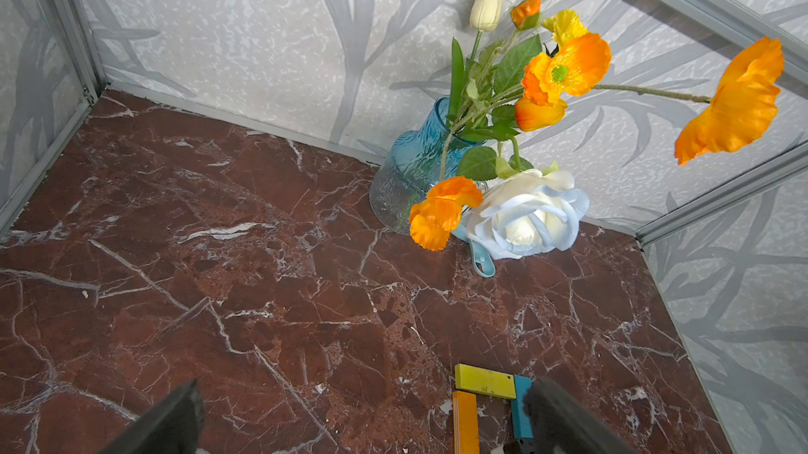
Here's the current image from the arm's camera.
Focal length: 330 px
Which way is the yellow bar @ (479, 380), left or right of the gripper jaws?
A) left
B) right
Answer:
B
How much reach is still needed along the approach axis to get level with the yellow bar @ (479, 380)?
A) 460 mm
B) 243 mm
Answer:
B
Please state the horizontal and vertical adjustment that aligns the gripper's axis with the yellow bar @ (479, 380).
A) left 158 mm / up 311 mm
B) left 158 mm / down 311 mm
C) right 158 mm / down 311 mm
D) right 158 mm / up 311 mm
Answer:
C
